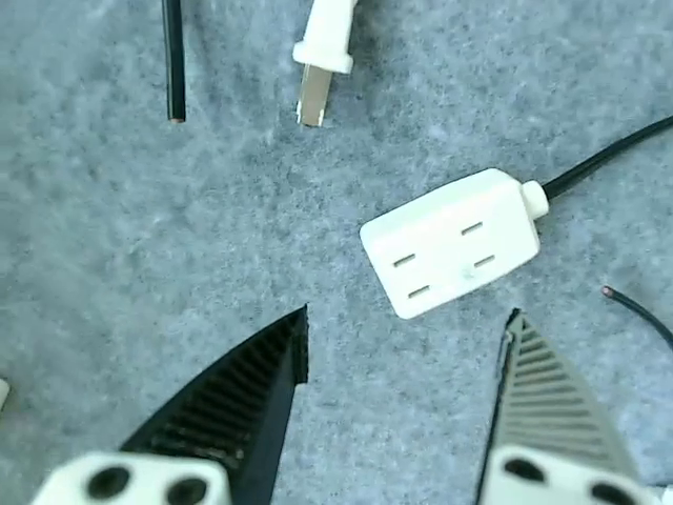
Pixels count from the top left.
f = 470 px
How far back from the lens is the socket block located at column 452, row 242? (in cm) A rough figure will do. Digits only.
14
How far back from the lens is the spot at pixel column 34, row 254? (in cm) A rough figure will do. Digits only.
16
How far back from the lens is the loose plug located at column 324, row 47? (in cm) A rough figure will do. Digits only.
12
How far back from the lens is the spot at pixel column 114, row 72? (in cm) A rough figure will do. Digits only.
14
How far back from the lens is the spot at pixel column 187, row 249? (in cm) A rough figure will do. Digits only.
16
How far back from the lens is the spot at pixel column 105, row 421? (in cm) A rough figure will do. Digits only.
19
